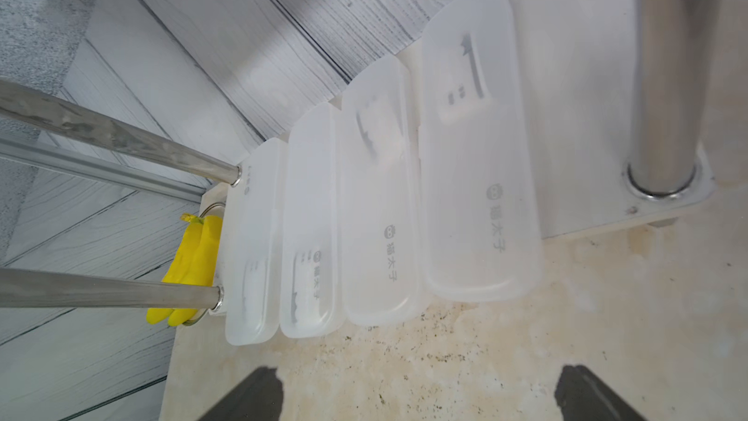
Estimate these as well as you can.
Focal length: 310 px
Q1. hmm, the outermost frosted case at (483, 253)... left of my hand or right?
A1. The outermost frosted case at (483, 253) lies to the gripper's right.

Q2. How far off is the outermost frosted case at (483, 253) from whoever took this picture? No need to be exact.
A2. Measured from the camera, the outermost frosted case at (483, 253) is 19 cm away.

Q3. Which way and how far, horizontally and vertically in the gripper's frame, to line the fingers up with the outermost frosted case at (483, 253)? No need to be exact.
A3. The sideways and vertical offset from the gripper's axis to the outermost frosted case at (483, 253) is 4 cm to the right and 3 cm down.

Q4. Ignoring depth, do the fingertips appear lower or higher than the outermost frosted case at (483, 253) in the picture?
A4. The fingertips are lower in the picture.

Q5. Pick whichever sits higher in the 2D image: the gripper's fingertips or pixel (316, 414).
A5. In the 2D image, the gripper's fingertips appear higher than pixel (316, 414).

